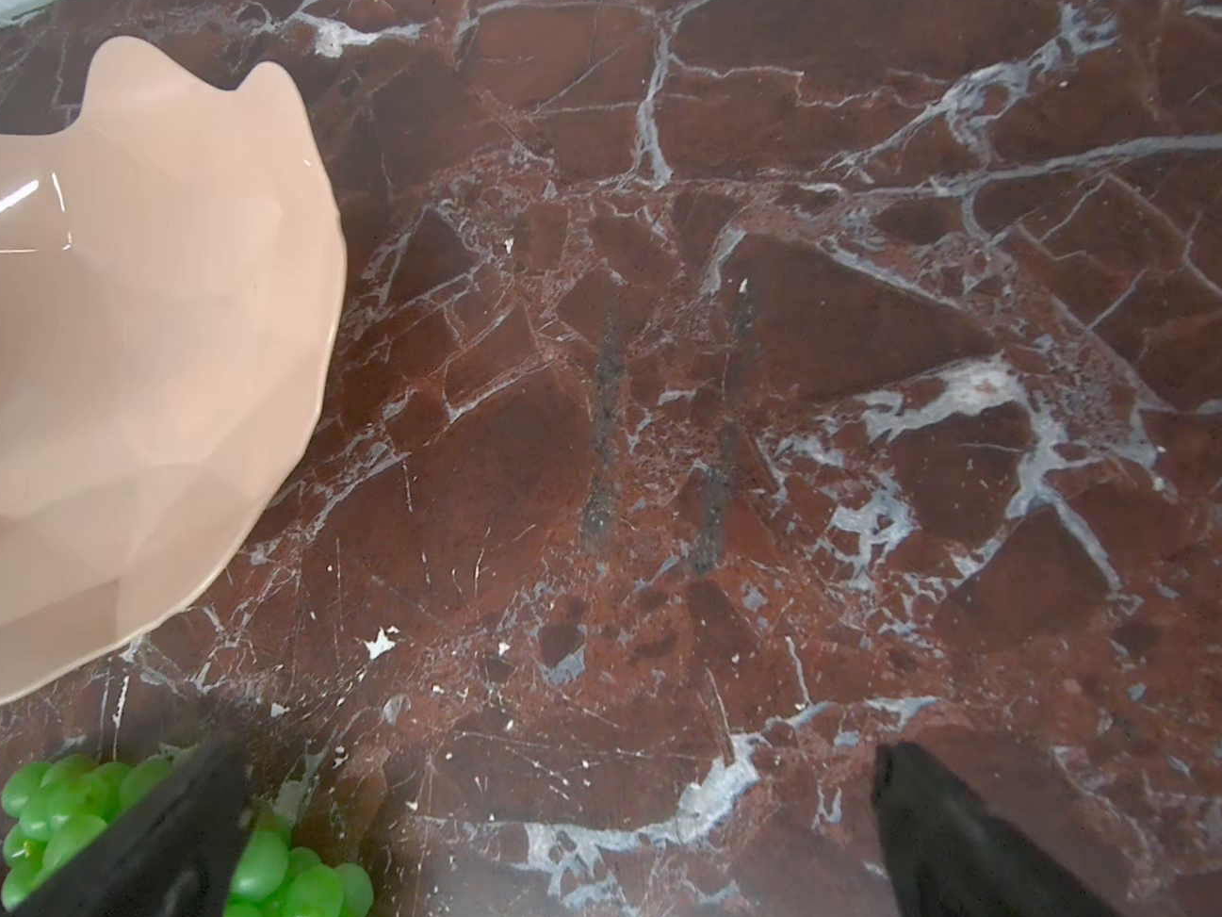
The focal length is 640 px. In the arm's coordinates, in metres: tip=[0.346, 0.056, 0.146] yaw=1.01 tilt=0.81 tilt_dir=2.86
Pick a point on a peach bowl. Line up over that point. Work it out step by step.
Peach bowl: at (80, 395)
Spot straight below the gripper: (669, 683)
Offset right in the image ≈ -0.282 m
Offset up in the image ≈ 0.116 m
Image right, in the arm's axes = (cos(yaw), sin(yaw)) = (cos(1.01), sin(1.01)) = (0.532, 0.847)
Image up, in the arm's axes = (-sin(yaw), cos(yaw)) = (-0.847, 0.532)
Move = offset right × image right + offset up × image up = -0.282 × (0.532, 0.847) + 0.116 × (-0.847, 0.532) = (-0.248, -0.177) m
Target = tip + move = (0.346, 0.056) + (-0.248, -0.177) = (0.098, -0.121) m
Distance to move = √((-0.248)² + (-0.177)²) = 0.305 m
Lined up to begin with (within 0.02 m)? 0.305 ≥ 0.02, so no
